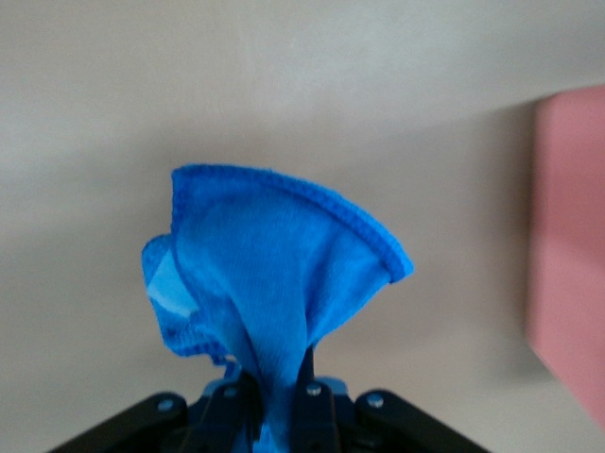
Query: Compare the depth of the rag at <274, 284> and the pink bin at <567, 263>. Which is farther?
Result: The pink bin
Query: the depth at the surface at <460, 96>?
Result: 24.0cm
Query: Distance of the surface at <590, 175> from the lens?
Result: 21.1cm
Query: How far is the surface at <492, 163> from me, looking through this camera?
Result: 25.6cm
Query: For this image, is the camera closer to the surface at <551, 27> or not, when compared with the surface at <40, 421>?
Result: Yes
